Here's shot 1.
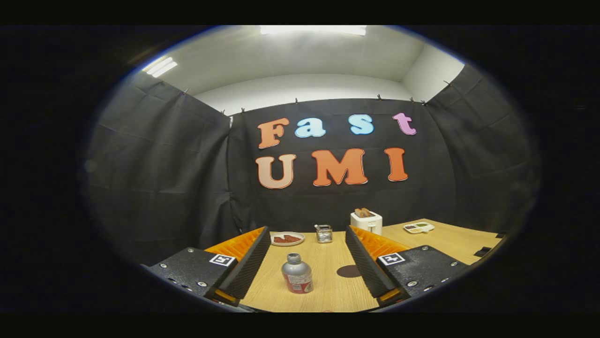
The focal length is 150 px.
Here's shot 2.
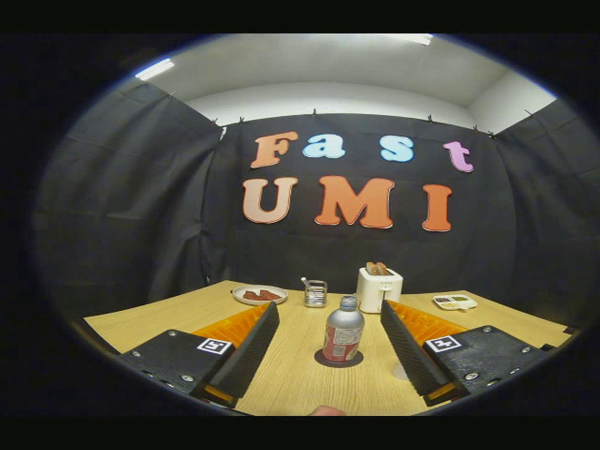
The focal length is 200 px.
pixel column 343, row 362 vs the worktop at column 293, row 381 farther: pixel column 343, row 362
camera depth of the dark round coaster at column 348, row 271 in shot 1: 41 cm
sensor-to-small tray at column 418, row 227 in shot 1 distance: 64 cm
